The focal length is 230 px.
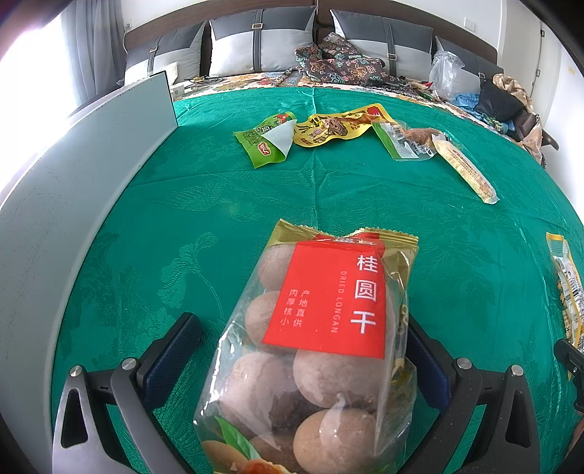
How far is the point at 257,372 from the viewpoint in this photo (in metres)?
0.061

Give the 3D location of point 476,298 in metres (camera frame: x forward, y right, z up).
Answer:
(0.115, 0.125, -0.033)

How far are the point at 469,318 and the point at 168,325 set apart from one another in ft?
0.604

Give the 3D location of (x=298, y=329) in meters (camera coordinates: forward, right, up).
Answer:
(0.068, 0.001, -0.025)

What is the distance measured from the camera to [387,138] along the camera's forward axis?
22.0cm

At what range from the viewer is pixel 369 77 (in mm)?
650

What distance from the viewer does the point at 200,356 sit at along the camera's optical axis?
0.100 m

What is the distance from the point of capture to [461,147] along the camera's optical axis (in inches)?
9.87

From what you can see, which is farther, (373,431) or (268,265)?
(268,265)

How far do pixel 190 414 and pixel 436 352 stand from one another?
0.116 meters

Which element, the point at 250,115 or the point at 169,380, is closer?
the point at 169,380

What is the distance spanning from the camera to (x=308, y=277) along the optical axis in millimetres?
81

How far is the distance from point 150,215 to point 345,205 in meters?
0.159

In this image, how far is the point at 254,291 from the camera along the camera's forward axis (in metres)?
0.083

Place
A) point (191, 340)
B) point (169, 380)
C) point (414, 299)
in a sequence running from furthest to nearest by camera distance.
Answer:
point (414, 299) > point (191, 340) > point (169, 380)

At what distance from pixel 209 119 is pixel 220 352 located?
0.333 m

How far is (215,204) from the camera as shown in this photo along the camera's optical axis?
0.542 ft

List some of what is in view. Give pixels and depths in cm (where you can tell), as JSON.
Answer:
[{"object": "long bar", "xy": [464, 169], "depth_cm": 18.2}, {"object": "clear-green packet", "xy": [405, 139]}, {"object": "yellow packet", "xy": [335, 125], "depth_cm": 22.4}, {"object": "green packet", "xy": [268, 139], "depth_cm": 19.4}, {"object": "grey panel", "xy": [72, 175]}]
